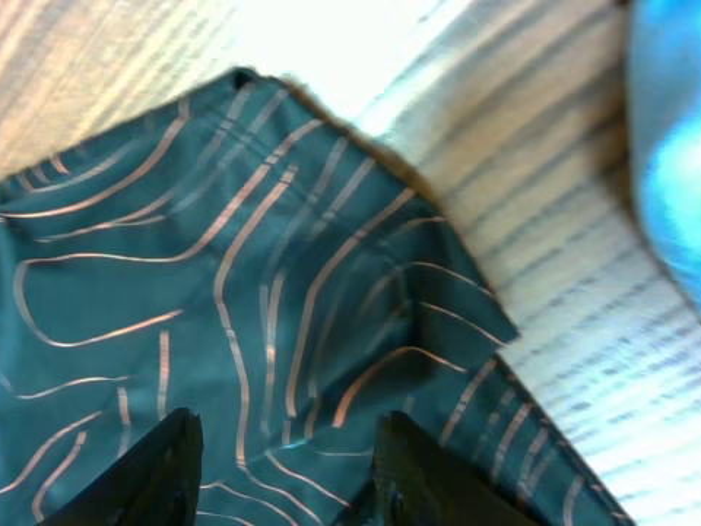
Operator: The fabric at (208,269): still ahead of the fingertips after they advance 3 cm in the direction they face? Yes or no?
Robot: Yes.
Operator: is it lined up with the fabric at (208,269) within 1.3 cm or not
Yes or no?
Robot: No.
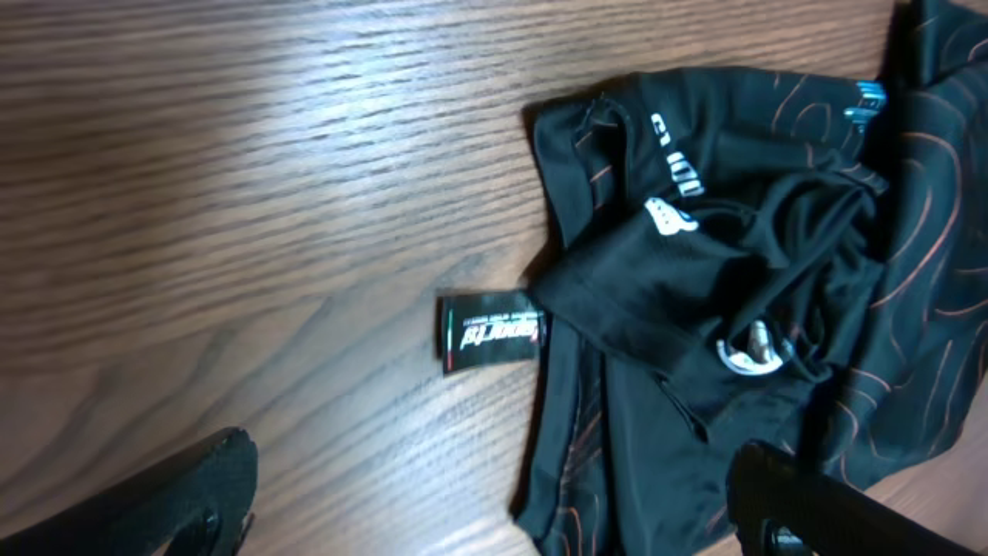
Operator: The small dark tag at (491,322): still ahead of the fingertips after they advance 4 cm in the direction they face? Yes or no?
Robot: Yes.
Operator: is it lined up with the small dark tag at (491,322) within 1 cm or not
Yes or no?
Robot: No.
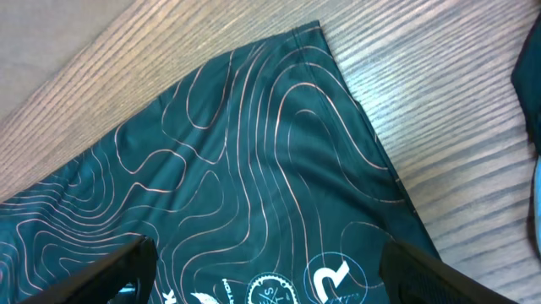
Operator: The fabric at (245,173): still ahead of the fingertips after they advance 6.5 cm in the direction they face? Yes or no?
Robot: Yes.
